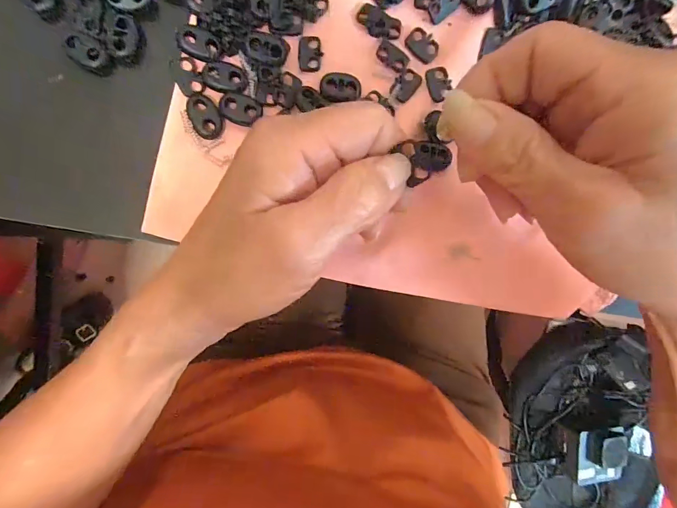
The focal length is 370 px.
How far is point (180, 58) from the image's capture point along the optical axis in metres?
0.19

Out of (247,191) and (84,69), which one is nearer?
(247,191)

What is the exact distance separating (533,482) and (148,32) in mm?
657

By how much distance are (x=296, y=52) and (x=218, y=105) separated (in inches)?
1.96

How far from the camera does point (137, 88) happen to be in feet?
0.61

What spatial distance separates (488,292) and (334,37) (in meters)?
0.16

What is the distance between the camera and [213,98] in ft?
0.62

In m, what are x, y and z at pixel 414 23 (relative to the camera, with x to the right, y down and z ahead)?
(0.041, -0.125, 0.202)

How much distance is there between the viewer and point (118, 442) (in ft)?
0.60

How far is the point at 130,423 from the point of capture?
0.593 ft

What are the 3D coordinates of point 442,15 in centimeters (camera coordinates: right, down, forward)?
(5.7, -13.0, 20.3)

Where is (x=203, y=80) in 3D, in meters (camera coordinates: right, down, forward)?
(-0.068, -0.088, 0.188)

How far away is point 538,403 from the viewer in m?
0.52

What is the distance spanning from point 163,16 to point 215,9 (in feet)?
0.09

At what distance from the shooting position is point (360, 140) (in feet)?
0.44

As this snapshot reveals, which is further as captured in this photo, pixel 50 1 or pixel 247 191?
pixel 50 1

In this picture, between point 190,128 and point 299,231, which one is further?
point 190,128

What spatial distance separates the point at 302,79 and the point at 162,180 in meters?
0.09

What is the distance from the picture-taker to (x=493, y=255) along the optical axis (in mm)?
212

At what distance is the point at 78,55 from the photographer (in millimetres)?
179

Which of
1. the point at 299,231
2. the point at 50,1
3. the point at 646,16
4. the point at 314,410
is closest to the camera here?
the point at 299,231

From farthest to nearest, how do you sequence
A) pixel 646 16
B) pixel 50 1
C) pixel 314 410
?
1. pixel 314 410
2. pixel 646 16
3. pixel 50 1

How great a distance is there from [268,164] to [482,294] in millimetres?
148
